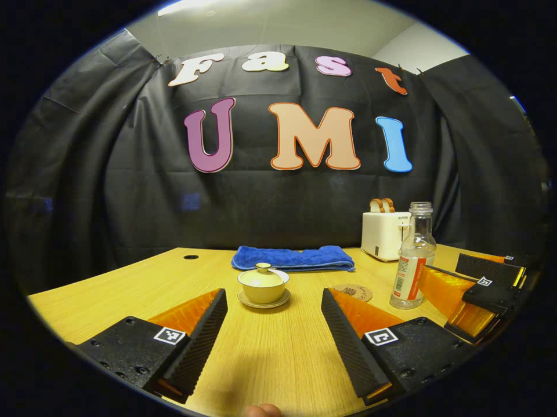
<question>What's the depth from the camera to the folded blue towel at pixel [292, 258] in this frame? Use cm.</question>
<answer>About 44.9 cm.</answer>
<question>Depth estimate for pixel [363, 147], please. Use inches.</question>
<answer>The camera is 24.9 in from pixel [363, 147].</answer>
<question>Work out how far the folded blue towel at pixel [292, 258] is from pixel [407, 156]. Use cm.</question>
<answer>Approximately 68.0 cm.</answer>
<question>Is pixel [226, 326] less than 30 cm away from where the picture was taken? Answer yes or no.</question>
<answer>yes</answer>
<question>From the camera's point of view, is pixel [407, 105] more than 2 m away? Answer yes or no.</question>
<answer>no</answer>
